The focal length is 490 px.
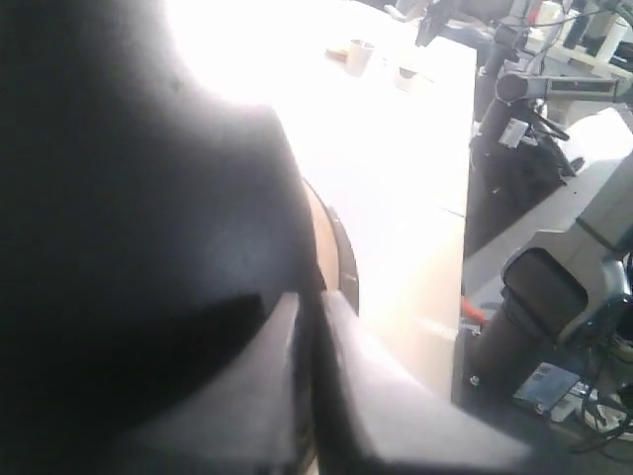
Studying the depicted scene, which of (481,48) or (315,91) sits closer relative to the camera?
(315,91)

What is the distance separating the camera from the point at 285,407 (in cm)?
6.9

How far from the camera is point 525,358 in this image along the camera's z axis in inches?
18.80

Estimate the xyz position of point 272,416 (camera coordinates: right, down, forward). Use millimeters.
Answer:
(-5, 26, 64)

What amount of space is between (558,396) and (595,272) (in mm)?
150

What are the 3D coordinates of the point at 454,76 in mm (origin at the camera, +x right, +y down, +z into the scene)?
(412, -410, 1445)

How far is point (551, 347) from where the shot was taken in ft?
1.490

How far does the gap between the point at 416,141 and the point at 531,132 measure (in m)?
0.280

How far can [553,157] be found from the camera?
3.656 feet

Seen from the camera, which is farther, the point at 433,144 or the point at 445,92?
the point at 445,92

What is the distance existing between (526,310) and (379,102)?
77.2 cm

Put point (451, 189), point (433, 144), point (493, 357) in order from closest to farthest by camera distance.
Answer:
1. point (493, 357)
2. point (451, 189)
3. point (433, 144)

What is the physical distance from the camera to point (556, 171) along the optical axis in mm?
1126

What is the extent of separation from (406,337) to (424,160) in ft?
1.571

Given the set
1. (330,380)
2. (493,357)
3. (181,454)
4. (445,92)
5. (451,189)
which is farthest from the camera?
(445,92)

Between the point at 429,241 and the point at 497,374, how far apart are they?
0.267 m

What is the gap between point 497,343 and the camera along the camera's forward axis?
1.655ft

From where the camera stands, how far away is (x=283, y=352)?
3.36 inches

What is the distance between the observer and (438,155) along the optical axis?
39.43 inches

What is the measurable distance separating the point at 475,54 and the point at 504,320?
142.1 cm

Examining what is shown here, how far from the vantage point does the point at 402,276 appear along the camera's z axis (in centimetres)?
66.4

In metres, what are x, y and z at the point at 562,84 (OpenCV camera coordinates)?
(0.516, -0.273, 1.025)

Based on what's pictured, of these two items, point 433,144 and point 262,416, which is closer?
point 262,416
